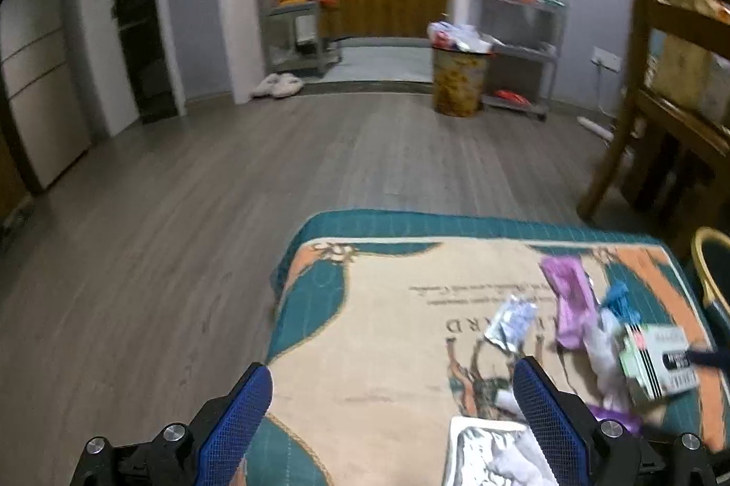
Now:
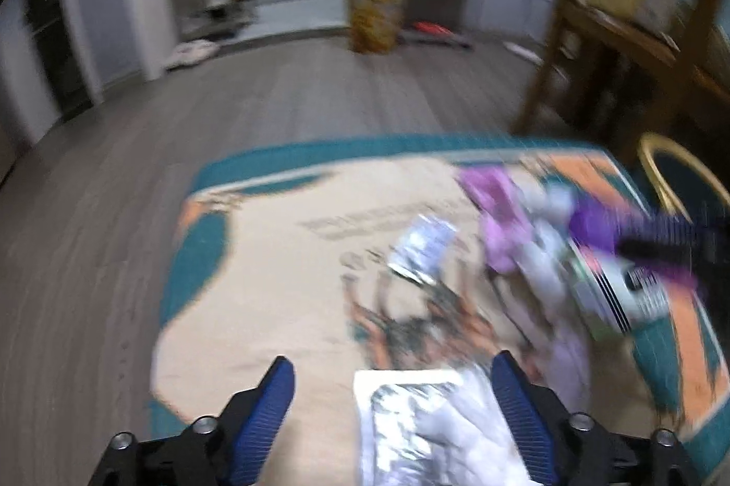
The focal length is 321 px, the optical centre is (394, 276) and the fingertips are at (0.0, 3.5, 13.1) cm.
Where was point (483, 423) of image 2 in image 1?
[541, 464]
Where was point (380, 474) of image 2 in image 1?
out of view
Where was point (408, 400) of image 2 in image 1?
[489, 441]
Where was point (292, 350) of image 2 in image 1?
[400, 392]
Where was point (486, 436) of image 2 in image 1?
[542, 474]
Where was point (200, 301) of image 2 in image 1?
[316, 337]
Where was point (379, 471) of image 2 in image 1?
out of view
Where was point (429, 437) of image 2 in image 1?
[500, 472]
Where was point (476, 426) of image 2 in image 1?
[536, 466]
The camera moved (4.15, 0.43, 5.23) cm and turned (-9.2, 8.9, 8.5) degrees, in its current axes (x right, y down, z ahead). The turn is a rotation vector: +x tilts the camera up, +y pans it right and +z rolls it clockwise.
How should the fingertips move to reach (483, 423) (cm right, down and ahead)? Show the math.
Same point in image 1: (541, 464)
Lens distortion: too large to triangulate
Estimated depth ≈ 15.8 cm
Right of the camera ≈ 4.9 cm
Down from the camera ≈ 8.0 cm
Offset = (right, down, depth) − fingertips = (4.9, 8.0, 15.8) − (0.0, 3.5, 13.1) = (4.9, 4.5, 2.7) cm
Between the fingers? no
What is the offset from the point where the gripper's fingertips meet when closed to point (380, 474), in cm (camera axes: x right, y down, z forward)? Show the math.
Same point in image 1: out of view, so can't triangulate
Estimated depth ≈ 15.1 cm
Right of the camera ≈ -0.7 cm
Down from the camera ≈ 10.8 cm
Offset = (right, down, depth) − fingertips = (-0.7, 10.8, 15.1) − (0.0, 3.5, 13.1) = (-0.7, 7.3, 2.0) cm
Between the fingers? no
